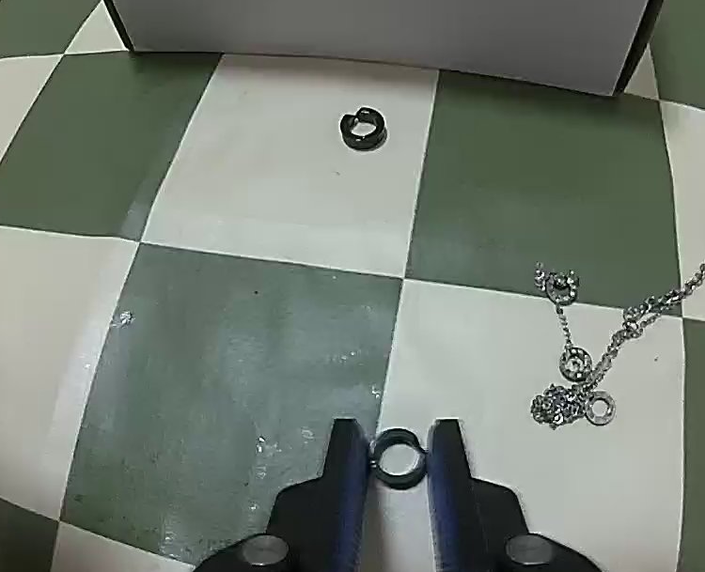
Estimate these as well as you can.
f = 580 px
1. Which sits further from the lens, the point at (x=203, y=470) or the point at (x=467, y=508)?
The point at (x=203, y=470).
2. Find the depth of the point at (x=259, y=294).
15.1 centimetres.
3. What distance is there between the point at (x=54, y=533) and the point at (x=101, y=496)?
1.8 centimetres.
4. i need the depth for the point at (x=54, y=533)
12.6 centimetres.
